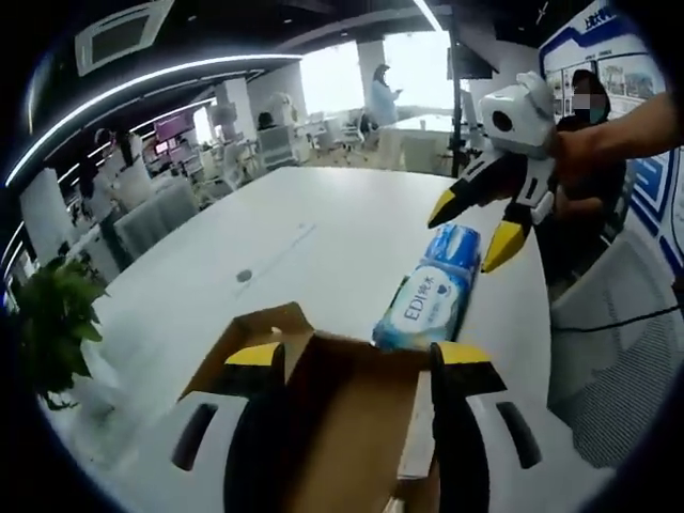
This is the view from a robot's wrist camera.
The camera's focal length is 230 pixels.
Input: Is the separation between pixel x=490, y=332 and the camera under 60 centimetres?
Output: yes
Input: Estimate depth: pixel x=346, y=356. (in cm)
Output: 24.1
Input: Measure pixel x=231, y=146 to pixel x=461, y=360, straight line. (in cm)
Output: 296.5
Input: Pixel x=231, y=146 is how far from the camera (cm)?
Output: 228.3
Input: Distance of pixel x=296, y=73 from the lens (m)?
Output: 4.137
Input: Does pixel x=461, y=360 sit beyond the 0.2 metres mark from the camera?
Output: no
